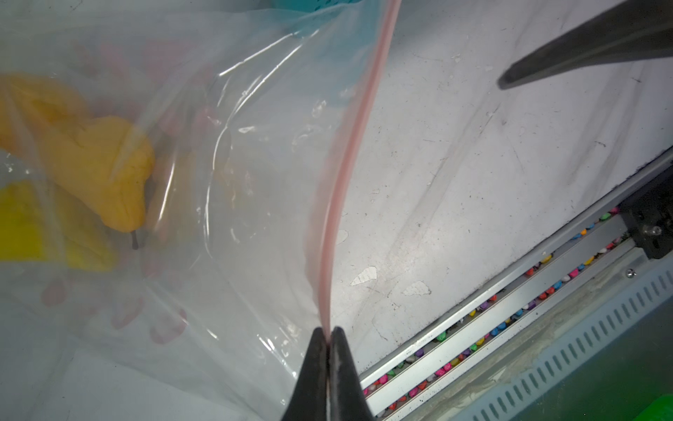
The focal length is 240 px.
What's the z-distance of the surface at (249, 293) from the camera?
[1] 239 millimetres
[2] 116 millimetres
[1] 239 millimetres
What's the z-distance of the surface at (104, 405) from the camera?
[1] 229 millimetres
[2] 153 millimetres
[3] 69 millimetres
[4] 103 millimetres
[1] 229 millimetres
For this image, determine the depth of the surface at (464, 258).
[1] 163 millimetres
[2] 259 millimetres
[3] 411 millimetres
[2] 259 millimetres
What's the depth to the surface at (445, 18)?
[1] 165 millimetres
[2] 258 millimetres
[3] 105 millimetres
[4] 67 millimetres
[2] 258 millimetres
